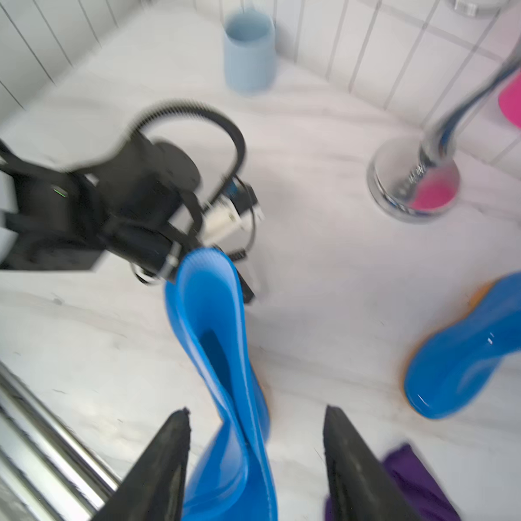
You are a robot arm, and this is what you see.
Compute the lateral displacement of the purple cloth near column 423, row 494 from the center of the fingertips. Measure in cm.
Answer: 19.1 right
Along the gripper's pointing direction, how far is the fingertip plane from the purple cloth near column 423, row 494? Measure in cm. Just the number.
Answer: 13.2
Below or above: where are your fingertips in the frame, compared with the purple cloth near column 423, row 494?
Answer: above
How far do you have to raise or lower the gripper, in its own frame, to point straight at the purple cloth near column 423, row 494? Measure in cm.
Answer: 29.6 down
